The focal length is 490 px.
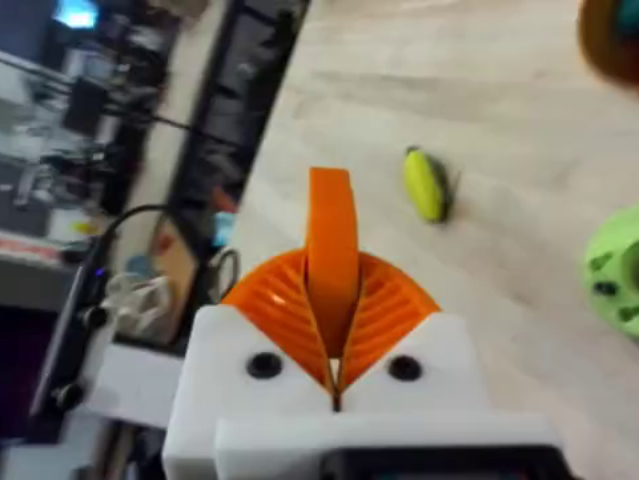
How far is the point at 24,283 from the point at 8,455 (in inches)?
37.05

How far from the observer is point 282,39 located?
2560 mm

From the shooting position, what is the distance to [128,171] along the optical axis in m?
2.845

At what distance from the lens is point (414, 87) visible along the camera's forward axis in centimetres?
58.8

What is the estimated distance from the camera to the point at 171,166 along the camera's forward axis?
2.122m

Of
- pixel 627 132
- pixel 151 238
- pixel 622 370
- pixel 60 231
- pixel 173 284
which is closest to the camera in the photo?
pixel 622 370

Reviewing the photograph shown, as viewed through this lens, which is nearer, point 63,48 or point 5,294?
point 5,294

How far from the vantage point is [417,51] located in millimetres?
602

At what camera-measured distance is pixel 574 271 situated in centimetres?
36.0

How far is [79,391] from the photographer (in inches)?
15.36

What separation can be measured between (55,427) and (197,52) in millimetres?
1677

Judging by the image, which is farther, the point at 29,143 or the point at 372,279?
the point at 29,143

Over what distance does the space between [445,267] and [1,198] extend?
15.993ft

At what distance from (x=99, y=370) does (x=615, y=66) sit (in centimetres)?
42.5

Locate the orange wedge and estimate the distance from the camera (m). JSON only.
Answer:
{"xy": [333, 240], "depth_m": 0.180}

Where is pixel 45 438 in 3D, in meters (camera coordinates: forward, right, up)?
(1.877, -1.045, -0.756)

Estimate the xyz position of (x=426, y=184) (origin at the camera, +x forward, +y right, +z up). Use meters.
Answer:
(0.484, 0.107, 0.055)

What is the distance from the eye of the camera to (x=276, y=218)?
2.723ft
